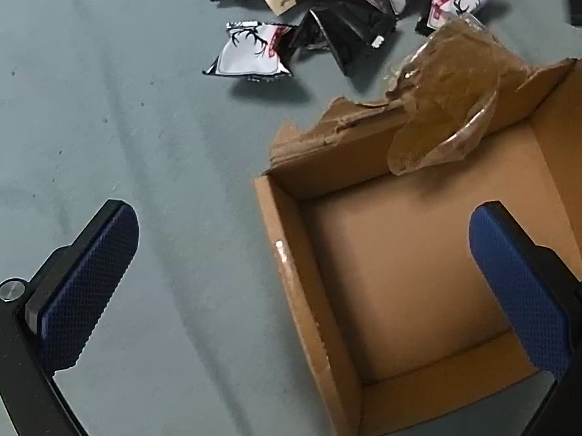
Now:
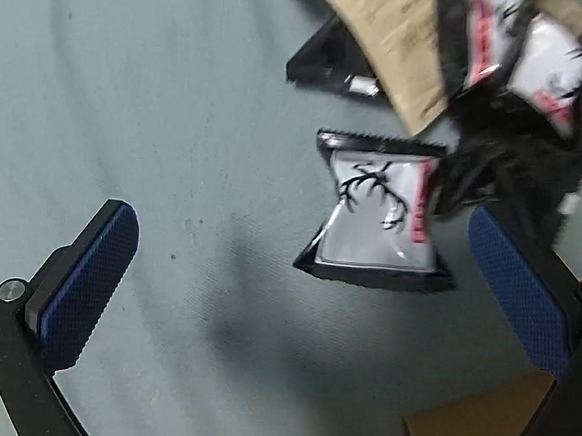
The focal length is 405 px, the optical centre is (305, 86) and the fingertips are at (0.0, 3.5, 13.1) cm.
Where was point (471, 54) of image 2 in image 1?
out of view
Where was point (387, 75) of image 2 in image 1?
out of view
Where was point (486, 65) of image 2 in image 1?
out of view
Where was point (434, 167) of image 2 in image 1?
[288, 29]
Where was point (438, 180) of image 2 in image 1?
[292, 36]
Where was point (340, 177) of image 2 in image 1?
[232, 33]
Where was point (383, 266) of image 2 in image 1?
[254, 72]
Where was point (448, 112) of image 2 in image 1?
[300, 2]
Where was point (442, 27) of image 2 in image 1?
out of view
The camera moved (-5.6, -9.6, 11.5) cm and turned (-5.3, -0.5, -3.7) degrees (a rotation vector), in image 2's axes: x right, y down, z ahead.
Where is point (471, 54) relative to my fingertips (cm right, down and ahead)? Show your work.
In image 1: out of view, so can't triangulate
Depth by eye ≈ 14.6 cm
Right of the camera ≈ 6.4 cm
Down from the camera ≈ -1.2 cm
Offset = (right, down, depth) - fingertips = (6.4, -1.2, 14.6) - (0.0, 3.5, 13.1) = (6.4, -4.7, 1.5) cm
Between the fingers? no
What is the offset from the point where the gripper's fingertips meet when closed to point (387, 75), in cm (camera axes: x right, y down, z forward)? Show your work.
In image 1: out of view, so can't triangulate
Depth by eye ≈ 15.3 cm
Right of the camera = (x - centre x) * depth / focal length = (387 - 305) * 15.3 / 405 = 3.1 cm
Down from the camera = (y - centre y) * depth / focal length = (75 - 86) * 15.3 / 405 = -0.4 cm
Offset = (right, down, depth) - fingertips = (3.1, -0.4, 15.3) - (0.0, 3.5, 13.1) = (3.1, -3.9, 2.2) cm
Between the fingers? no
